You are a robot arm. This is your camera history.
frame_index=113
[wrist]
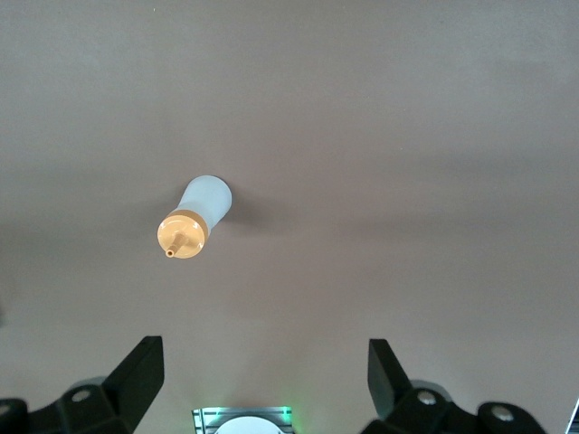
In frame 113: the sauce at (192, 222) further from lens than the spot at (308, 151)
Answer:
no
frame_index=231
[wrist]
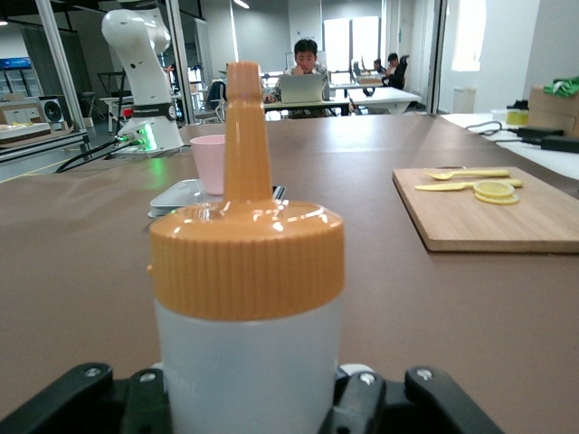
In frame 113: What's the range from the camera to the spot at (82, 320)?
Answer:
I'd estimate 24.1 inches.
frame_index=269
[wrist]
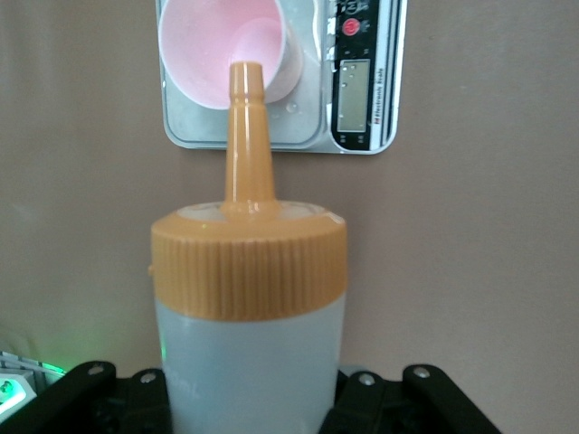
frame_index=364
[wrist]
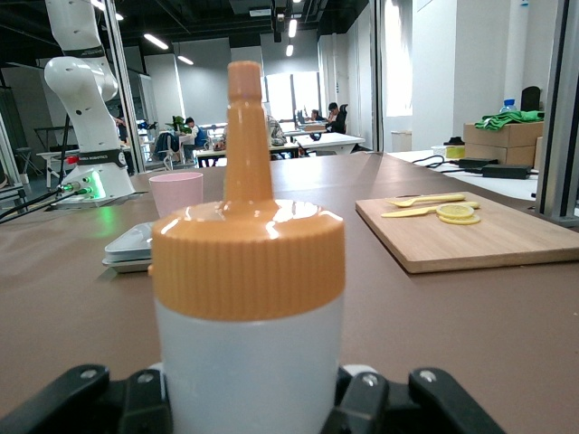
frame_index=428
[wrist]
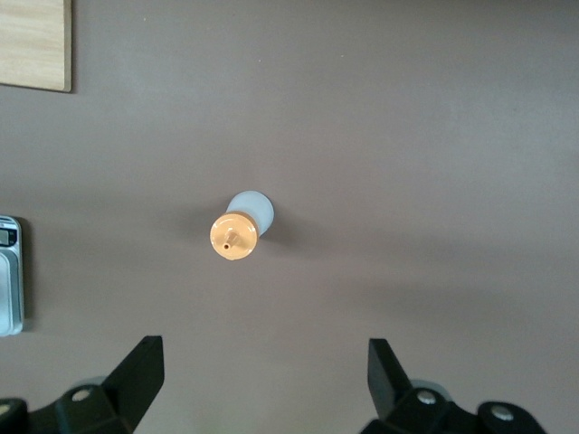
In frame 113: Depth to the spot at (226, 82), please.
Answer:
19.0 inches or so.
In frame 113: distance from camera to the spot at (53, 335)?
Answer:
The camera is 24.5 inches from the spot at (53, 335).
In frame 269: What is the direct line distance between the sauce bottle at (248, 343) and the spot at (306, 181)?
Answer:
My estimate is 10.2 inches.
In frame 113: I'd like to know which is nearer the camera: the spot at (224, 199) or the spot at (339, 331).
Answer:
The spot at (224, 199) is in front.
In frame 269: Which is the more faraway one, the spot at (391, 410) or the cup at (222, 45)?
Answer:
Farther: the cup at (222, 45)
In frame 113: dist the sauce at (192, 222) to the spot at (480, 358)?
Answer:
I get 23.5 inches.
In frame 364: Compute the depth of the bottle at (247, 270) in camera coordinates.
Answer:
The bottle at (247, 270) sits about 2.8 inches away.
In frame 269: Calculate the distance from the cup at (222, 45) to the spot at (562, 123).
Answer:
Best guess: 10.0 inches.
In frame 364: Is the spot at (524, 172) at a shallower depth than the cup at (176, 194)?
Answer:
no
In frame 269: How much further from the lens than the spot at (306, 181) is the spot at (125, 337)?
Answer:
I'd say 4.5 inches.
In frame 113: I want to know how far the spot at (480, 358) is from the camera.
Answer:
25.8 inches from the camera.
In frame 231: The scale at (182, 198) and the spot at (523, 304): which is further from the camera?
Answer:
Probably the scale at (182, 198).
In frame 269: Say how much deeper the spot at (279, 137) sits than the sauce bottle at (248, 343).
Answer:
The gap is 8.3 inches.
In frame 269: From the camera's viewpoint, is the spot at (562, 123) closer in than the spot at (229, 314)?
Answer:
no
